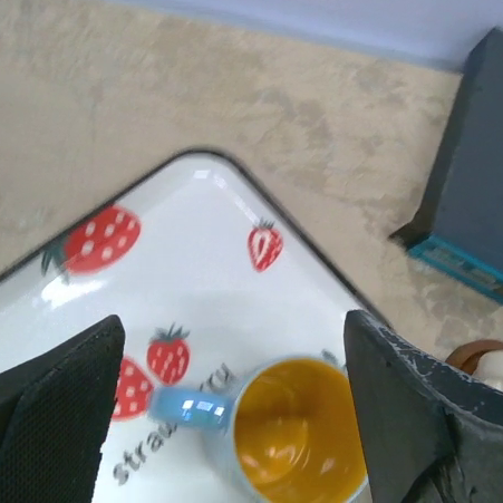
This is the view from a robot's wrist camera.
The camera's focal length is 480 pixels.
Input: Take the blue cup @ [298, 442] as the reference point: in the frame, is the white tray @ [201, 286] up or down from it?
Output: Up
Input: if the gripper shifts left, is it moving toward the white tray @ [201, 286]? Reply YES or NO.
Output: YES
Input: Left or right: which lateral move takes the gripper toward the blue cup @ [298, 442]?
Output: Right
